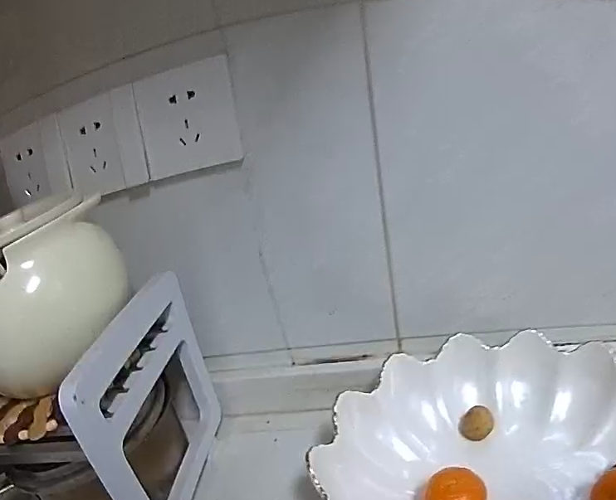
> Find the distance between the point at (422,233) and the camera. Tell me briefly.
From where the picture was taken, the point at (422,233) is about 41.7 cm away.
> Please compute the straight-line distance between the point at (510,357) and the point at (422,233). Tell me briefly.
Going straight from the point at (510,357) to the point at (422,233) covers 13.2 cm.
> I want to know how far the point at (290,169) is from the camera. Tell me briefly.
From the lens, the point at (290,169) is about 41.8 cm away.
> Looking at this photo, what's the depth of the point at (217,26)? Tell me briefly.
The depth of the point at (217,26) is 38.4 cm.
> Range to the point at (144,308)? Tell me briefly.
The distance between the lens and the point at (144,308) is 37.9 cm.
> Is the distance from the camera to the point at (43,313) smaller than the distance from the camera to the point at (398,191)? Answer yes or no.
Yes
> At what distance from the camera does the point at (510,357) appear? Tell me briefly.
Seen from the camera, the point at (510,357) lies at a depth of 40.5 cm.
> How far apart, point to point, are the point at (144,308) and the point at (43,313)? Tell me briefly.
Straight-line distance, the point at (144,308) to the point at (43,313): 8.2 cm.
